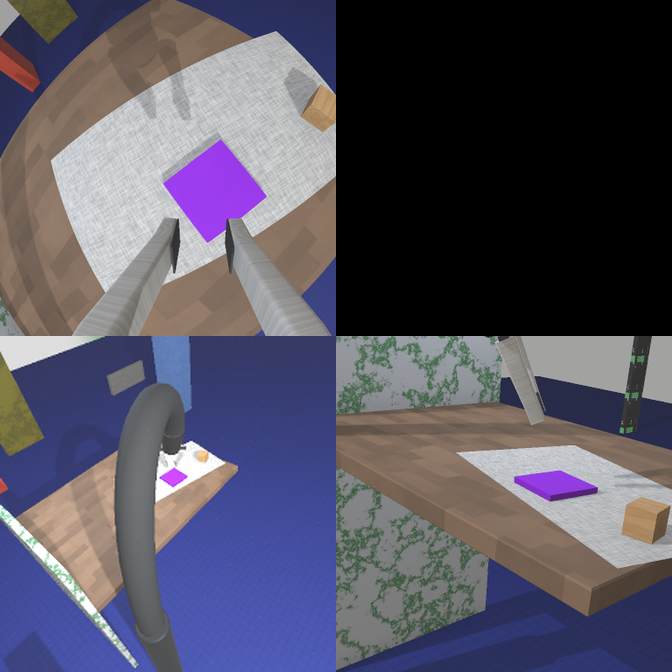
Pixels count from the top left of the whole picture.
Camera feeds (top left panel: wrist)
Prompt: Camera-wise, the tile located at x=215, y=191 or the point at x=225, y=0, which is closer?
A: the point at x=225, y=0 B: the tile located at x=215, y=191
Response: B

Prompt: From where this photo was taken, how far away is the point at x=68, y=113?
A: 8 in B: 11 in
Response: B

Prompt: Can you estimate how far the point at x=311, y=68 is from the tile located at x=215, y=191?
A: 9 in B: 13 in
Response: A

Prompt: Give the depth of the point at x=60, y=96 relative to the camera.
A: 22 in B: 42 in C: 12 in D: 78 in
Response: C

